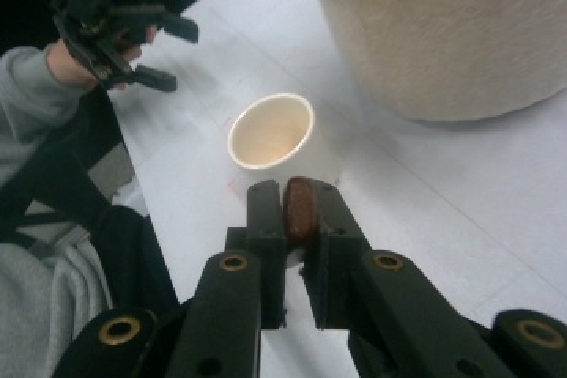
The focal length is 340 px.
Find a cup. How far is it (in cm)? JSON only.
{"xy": [277, 142], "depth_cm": 27.2}
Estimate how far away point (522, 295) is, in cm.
17.9
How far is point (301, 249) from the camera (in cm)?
8.9
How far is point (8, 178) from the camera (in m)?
0.450
